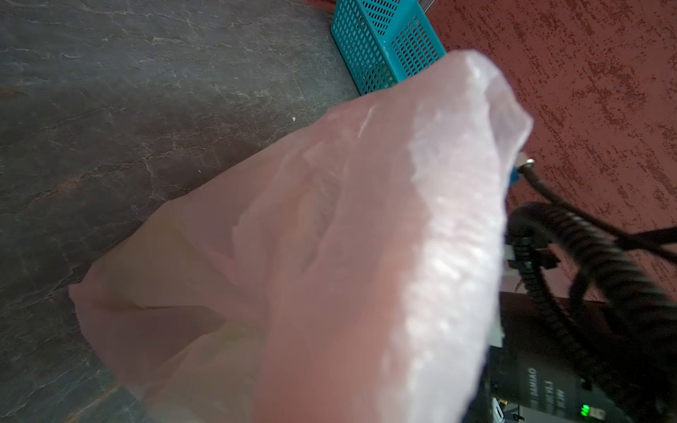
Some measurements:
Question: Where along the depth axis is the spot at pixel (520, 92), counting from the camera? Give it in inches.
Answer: 22.1

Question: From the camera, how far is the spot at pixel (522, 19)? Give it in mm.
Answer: 535

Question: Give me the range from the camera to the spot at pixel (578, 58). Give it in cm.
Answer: 48.1

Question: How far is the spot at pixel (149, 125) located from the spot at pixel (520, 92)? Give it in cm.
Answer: 73.3

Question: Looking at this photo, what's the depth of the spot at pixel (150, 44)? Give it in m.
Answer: 0.305

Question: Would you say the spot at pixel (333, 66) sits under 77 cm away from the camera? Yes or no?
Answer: Yes.

